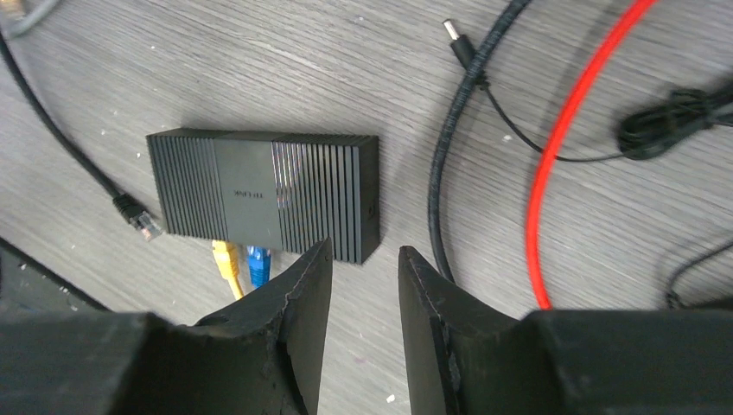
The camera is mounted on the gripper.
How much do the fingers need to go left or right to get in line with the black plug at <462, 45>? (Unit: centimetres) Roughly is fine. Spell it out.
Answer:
Four centimetres to the right
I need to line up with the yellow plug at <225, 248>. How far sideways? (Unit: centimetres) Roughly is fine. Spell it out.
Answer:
Nine centimetres to the left
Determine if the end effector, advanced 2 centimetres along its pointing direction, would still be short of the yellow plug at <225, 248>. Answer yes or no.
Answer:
Yes
